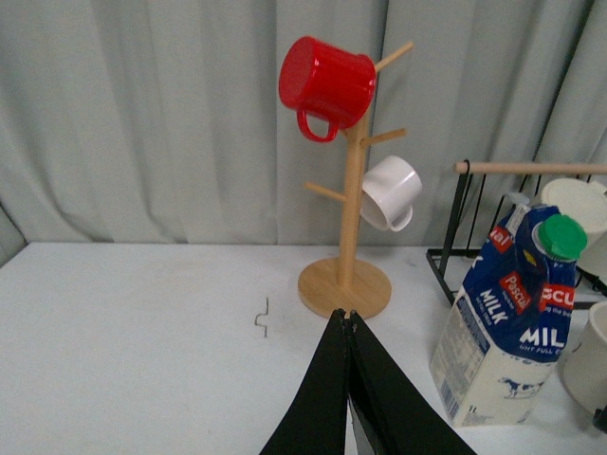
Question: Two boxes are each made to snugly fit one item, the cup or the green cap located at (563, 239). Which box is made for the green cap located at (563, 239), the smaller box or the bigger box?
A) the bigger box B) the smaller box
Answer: B

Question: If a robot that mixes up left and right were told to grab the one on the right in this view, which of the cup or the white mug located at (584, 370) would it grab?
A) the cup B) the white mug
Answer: A

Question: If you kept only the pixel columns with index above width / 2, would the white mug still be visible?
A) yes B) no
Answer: A

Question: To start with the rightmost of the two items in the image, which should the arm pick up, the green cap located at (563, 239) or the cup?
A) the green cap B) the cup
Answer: A

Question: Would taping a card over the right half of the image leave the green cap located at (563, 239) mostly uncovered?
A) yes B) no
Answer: B

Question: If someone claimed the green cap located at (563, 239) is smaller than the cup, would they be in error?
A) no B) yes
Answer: A

